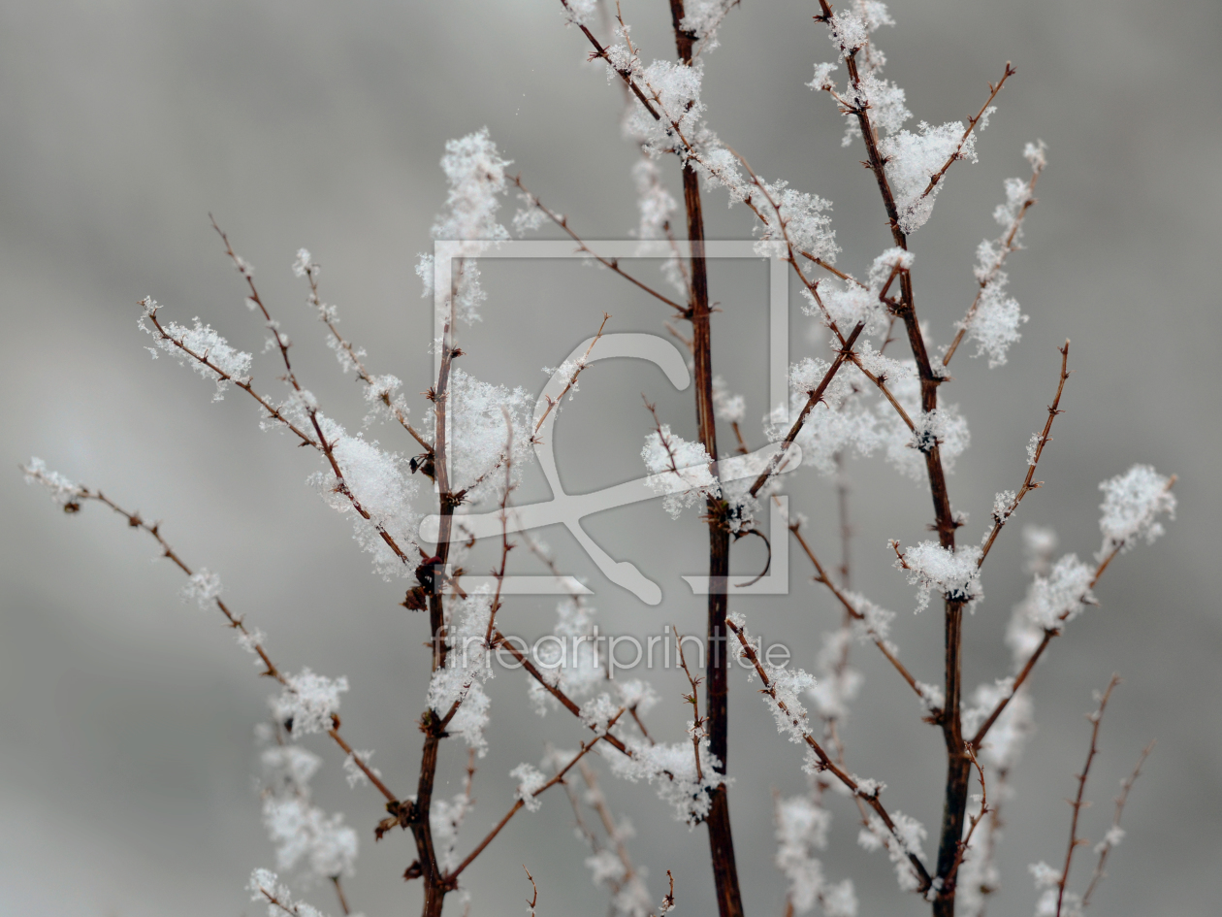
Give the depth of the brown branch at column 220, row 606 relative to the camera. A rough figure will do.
The brown branch at column 220, row 606 is at a depth of 20 centimetres.
